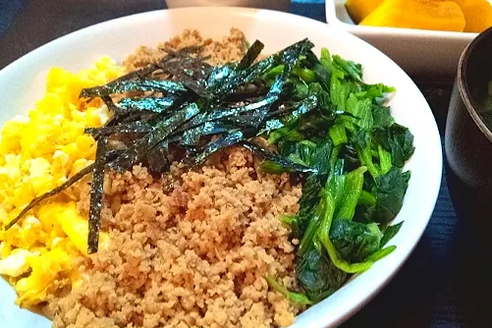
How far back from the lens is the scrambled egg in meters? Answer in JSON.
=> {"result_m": 0.309}
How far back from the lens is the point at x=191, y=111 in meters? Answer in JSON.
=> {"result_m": 0.329}
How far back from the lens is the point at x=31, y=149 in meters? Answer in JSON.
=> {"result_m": 0.316}
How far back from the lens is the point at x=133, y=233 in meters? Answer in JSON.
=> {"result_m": 0.290}
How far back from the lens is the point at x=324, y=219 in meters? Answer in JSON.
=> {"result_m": 0.286}
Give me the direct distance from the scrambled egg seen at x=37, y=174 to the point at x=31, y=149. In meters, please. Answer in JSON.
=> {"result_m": 0.012}
